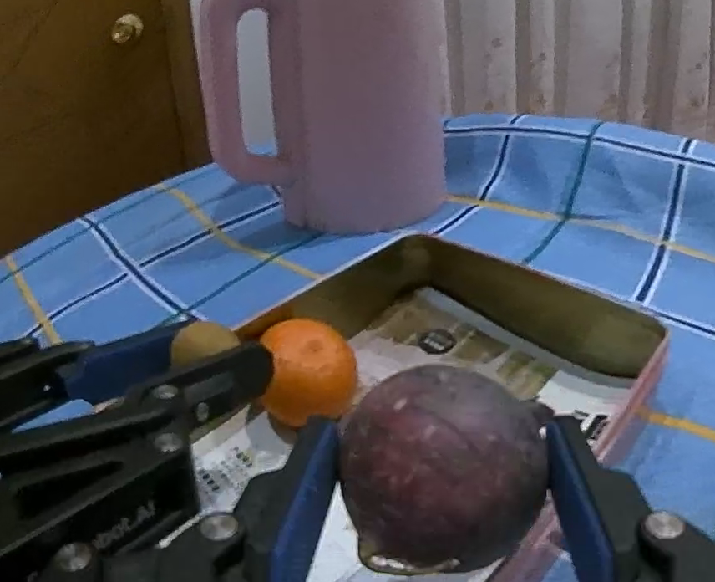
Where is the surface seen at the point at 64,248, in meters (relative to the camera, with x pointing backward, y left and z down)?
(-0.368, 0.241, -0.034)

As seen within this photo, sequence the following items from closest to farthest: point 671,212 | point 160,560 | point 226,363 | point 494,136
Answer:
point 160,560 < point 226,363 < point 671,212 < point 494,136

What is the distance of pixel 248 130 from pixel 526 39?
628mm

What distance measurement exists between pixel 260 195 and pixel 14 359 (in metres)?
0.32

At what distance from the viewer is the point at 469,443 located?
9.4 centimetres

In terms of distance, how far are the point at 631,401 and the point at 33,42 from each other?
1.07m

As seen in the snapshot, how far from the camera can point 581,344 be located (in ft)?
0.72

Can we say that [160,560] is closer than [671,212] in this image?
Yes

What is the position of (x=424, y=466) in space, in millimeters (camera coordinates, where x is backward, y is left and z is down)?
(-93, -12, 33)

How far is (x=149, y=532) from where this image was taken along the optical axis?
88 millimetres

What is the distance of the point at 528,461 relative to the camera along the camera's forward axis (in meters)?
0.10

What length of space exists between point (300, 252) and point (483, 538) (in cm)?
29.3

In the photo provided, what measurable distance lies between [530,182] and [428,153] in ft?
0.29

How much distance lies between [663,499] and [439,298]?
16.0 cm

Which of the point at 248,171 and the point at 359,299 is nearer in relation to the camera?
the point at 359,299

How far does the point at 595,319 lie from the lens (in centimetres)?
20.7

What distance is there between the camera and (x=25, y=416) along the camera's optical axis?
0.452 feet

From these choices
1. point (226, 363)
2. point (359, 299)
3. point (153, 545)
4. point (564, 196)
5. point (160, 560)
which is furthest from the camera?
point (564, 196)

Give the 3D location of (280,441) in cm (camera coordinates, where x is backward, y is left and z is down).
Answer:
(-21.5, 3.5, 6.5)

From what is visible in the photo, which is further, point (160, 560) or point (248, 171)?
point (248, 171)

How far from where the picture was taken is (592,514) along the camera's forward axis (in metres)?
0.07

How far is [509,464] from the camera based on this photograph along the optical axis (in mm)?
94

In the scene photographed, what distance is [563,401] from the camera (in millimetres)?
210
